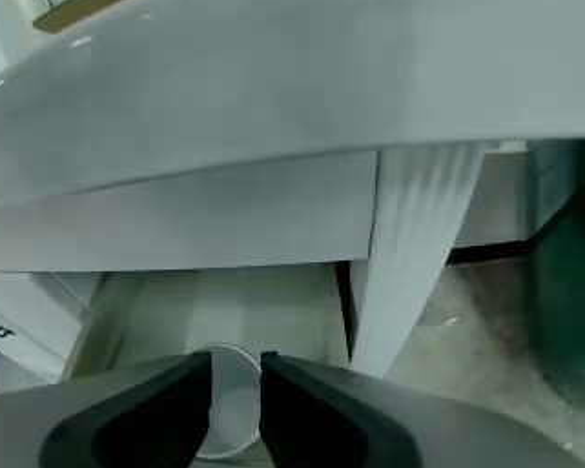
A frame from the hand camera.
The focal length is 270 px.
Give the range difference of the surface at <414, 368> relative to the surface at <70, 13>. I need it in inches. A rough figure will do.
Roughly 25 inches farther from the camera.

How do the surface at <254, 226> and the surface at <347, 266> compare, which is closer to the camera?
The surface at <254, 226>, by the look of it.

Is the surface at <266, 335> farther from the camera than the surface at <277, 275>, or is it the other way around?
The surface at <277, 275> is further away.

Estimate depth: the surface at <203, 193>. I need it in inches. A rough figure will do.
About 5 inches.

